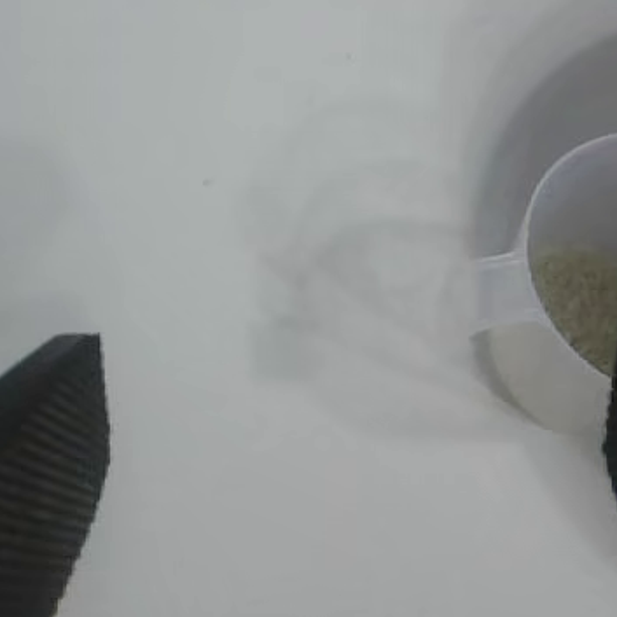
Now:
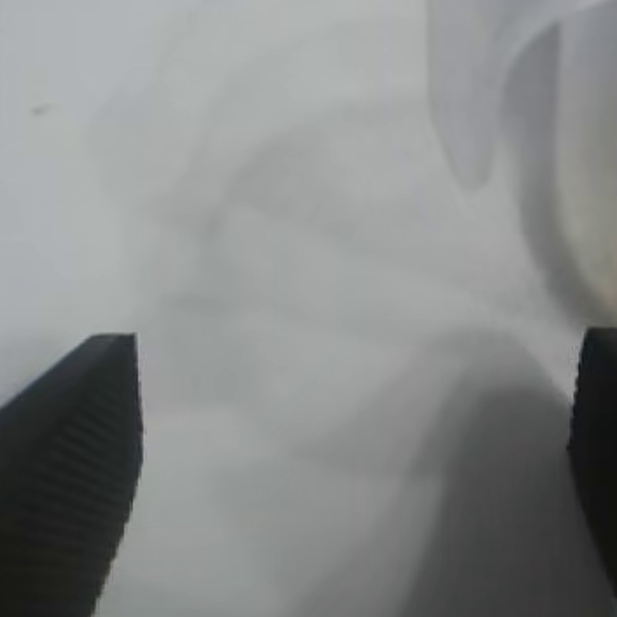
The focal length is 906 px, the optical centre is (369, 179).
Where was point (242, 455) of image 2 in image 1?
[270, 409]
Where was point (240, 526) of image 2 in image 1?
[265, 446]
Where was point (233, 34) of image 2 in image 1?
[296, 142]
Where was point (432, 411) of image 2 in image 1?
[370, 405]
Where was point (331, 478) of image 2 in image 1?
[314, 430]
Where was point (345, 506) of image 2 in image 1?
[318, 445]
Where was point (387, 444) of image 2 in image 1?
[344, 418]
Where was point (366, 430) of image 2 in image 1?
[335, 409]
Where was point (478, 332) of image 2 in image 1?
[402, 366]
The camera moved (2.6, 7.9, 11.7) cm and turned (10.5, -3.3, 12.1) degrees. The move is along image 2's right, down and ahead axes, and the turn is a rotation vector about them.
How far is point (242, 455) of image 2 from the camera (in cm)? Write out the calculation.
Same point in image 1: (270, 409)
Lens distortion: small
With the camera's turn undone = (270, 409) rotated by (-10.5, 3.3, -12.1) degrees = (389, 606)
Parallax in y = 606 − 455 = 151 px
Pixels from centre = 606 − 179 = 427 px
Depth = (focal length × move down − pixels from centre × move ahead) ÷ parallax = (906 × 7.9 − 427 × 11.7) ÷ 151 = (7157.4 − 4995.9) ÷ 151 = 2161.5 ÷ 151 = 14.3 cm
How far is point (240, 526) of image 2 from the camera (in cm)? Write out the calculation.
Same point in image 1: (265, 446)
Lens distortion: small
With the camera's turn undone = (265, 446) rotated by (-10.5, 3.3, -12.1) degrees = (392, 649)
Parallax in x = 392 − 240 = 152 px
Pixels from centre = 392 − 369 = 23 px
Depth = (focal length × move right − pixels from centre × move ahead) ÷ parallax = (906 × 2.6 − 23 × 11.7) ÷ 152 = (2355.6 − 269.1) ÷ 152 = 2086.5 ÷ 152 = 13.7 cm
